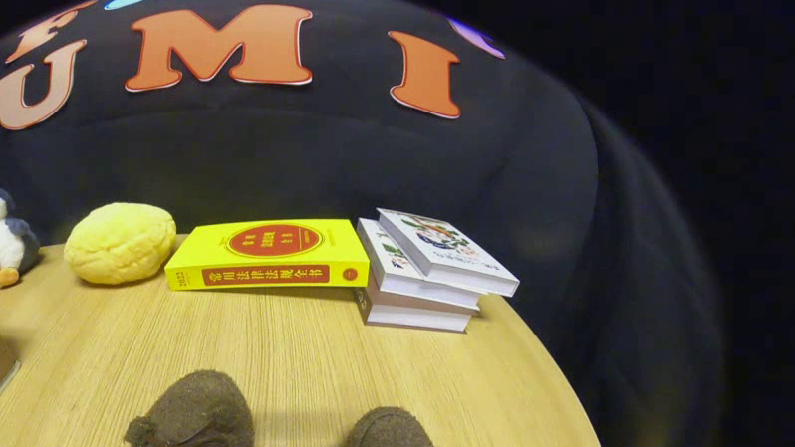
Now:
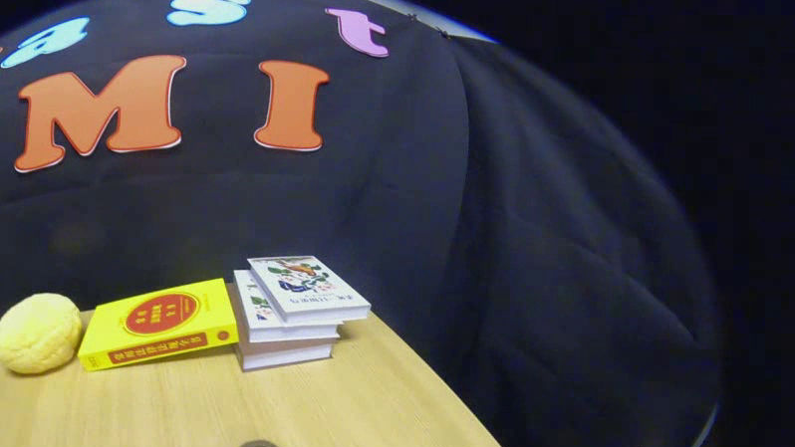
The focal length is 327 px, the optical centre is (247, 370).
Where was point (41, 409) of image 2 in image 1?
[103, 324]
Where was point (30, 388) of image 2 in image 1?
[97, 300]
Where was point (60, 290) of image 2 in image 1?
[155, 205]
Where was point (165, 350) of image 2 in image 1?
[275, 279]
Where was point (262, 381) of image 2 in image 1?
[387, 340]
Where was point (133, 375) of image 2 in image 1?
[228, 303]
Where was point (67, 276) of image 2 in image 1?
[164, 200]
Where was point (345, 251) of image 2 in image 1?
[475, 227]
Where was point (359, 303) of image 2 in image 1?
[507, 276]
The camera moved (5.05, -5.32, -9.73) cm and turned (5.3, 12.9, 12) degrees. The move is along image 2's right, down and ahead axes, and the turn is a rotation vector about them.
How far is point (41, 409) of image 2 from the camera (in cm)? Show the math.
Match in image 1: (103, 324)
Lens distortion: too large to triangulate
Estimated depth ≈ 42.9 cm
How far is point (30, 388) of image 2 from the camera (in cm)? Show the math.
Match in image 1: (97, 300)
Lens distortion: too large to triangulate
Estimated depth ≈ 46.4 cm
